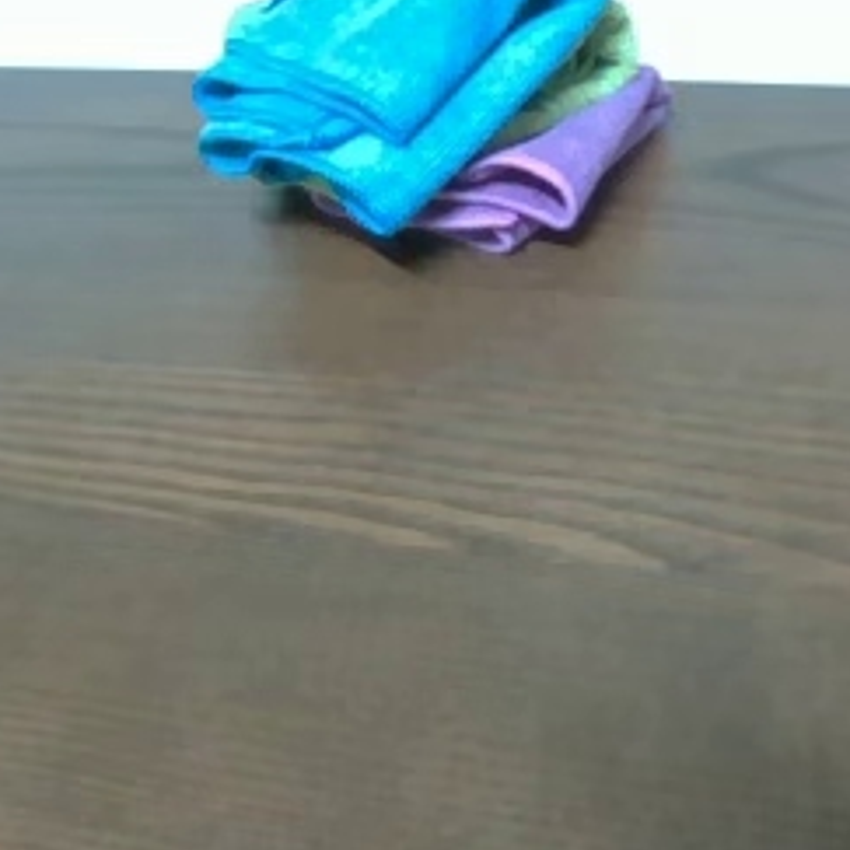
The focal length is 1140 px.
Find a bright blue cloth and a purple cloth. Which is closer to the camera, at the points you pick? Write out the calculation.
Bright blue cloth: at (393, 57), depth ≈ 40.1 cm
Purple cloth: at (515, 197), depth ≈ 44.2 cm
Compare the depths: 40.1 < 44.2
Closer: bright blue cloth
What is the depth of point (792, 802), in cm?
26.7
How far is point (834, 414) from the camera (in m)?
0.374
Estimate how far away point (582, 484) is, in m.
0.355
